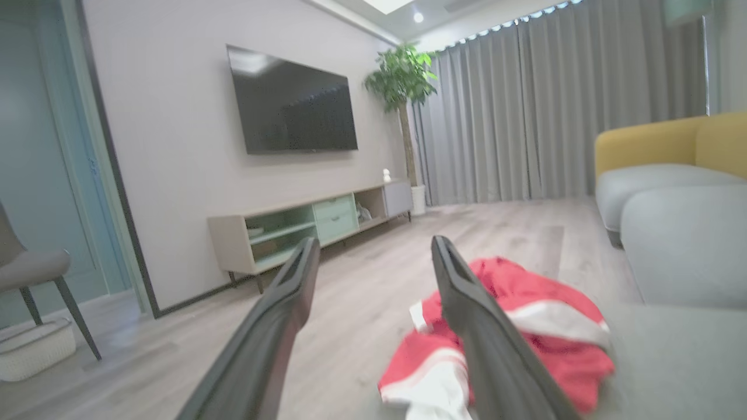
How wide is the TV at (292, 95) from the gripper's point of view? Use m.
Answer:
0.711 m
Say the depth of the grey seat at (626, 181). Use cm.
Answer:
159.5 cm
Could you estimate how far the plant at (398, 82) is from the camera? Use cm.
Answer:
310.4 cm
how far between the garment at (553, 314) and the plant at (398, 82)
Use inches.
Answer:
127.8 in
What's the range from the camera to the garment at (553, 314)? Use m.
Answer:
0.297 m
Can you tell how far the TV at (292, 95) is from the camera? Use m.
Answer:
2.236 m
